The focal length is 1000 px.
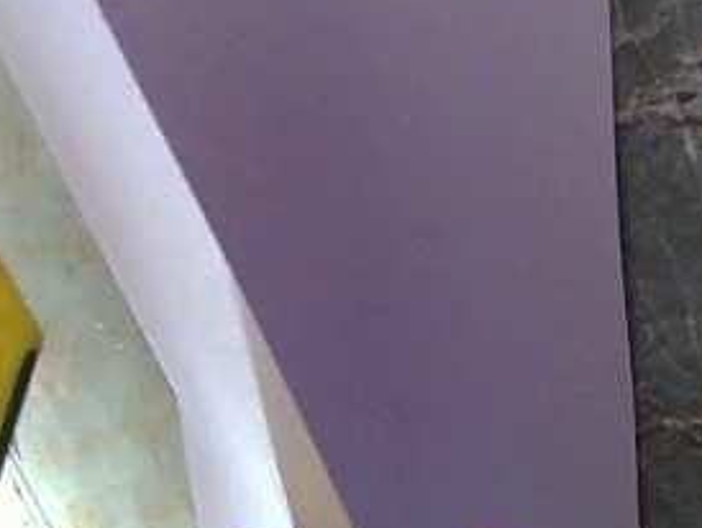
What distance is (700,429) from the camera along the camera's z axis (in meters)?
0.089

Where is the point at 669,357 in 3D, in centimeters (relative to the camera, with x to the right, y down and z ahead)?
(2.9, 0.8, 9.0)

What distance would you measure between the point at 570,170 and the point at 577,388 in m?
0.022

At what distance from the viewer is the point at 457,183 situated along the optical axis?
9.8cm

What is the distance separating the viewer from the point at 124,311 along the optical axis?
0.898 feet

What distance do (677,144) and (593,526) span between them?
0.040 meters

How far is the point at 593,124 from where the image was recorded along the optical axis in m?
0.089

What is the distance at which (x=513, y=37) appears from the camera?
3.56 inches

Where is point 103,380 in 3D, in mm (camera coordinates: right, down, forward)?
(-79, 37, 326)

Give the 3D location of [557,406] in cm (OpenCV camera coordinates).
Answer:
(2.0, 1.4, 9.8)

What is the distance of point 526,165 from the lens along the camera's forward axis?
94 mm

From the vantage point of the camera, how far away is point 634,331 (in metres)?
0.093

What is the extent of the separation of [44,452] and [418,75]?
45.5 cm

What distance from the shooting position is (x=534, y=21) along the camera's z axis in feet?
0.292

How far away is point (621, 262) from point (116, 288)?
200mm

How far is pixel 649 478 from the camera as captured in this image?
0.319 feet
